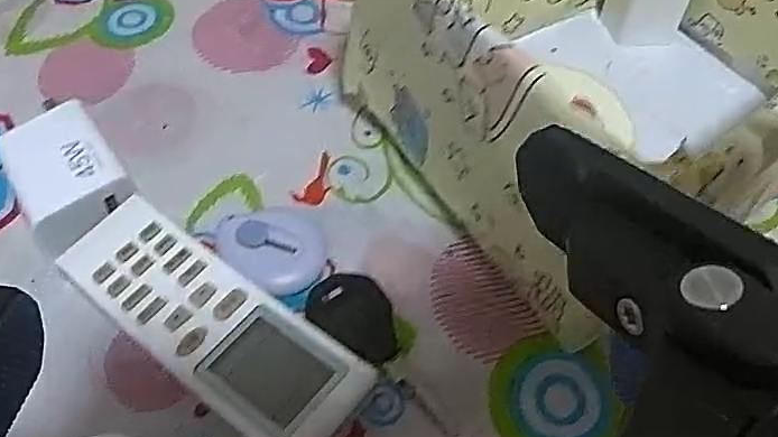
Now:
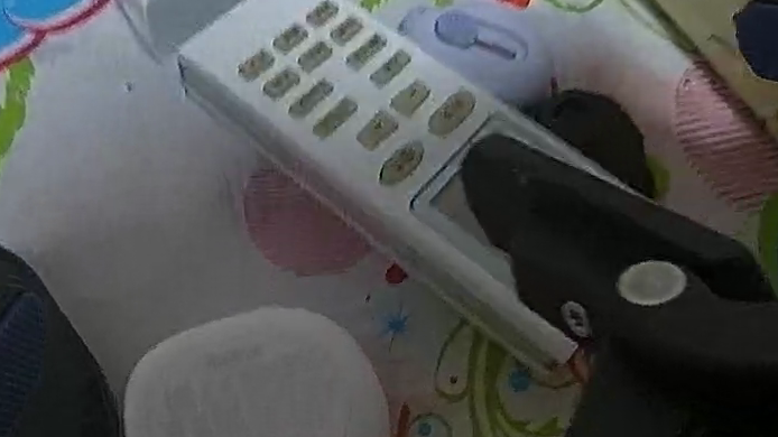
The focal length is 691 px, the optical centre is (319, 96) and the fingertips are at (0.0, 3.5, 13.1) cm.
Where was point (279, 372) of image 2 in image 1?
out of view
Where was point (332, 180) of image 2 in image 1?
[147, 353]
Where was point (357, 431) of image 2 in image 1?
out of view
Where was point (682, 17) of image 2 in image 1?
[450, 200]
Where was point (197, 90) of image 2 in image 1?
[70, 287]
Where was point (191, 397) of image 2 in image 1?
out of view
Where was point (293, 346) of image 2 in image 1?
out of view
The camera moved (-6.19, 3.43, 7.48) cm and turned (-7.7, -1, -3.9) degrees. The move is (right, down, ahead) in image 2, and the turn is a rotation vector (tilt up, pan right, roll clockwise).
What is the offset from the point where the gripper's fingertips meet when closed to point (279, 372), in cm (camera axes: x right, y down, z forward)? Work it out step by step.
In image 1: out of view, so can't triangulate
Depth: about 12.5 cm
Right of the camera: about -0.8 cm
Down from the camera: about 5.3 cm
From the fingertips = (right, down, depth) - fingertips = (-0.8, 5.3, 12.5) - (0.0, 3.5, 13.1) = (-0.8, 1.8, -0.6) cm
Between the fingers? maybe
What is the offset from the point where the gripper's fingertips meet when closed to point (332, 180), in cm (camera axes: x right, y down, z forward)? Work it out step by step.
In image 1: (147, 353)
Lens distortion: too large to triangulate
Depth: about 15.2 cm
Right of the camera = (x - centre x) * depth / focal length = (332 - 319) * 15.2 / 691 = 0.3 cm
Down from the camera = (y - centre y) * depth / focal length = (180 - 96) * 15.2 / 691 = 1.8 cm
From the fingertips = (right, down, depth) - fingertips = (0.3, 1.8, 15.2) - (0.0, 3.5, 13.1) = (0.3, -1.7, 2.1) cm
Between the fingers? no
